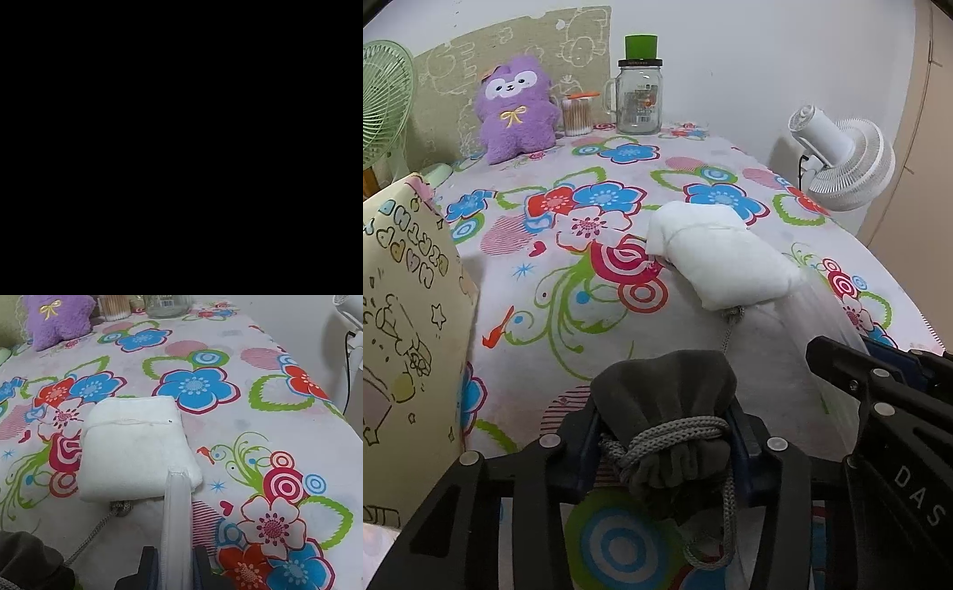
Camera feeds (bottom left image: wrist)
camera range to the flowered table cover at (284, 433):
19.7 centimetres
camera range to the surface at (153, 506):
16.0 centimetres
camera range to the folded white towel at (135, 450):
16.4 centimetres
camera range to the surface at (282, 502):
15.3 centimetres
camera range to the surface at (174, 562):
10.1 centimetres
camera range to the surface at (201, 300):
53.8 centimetres
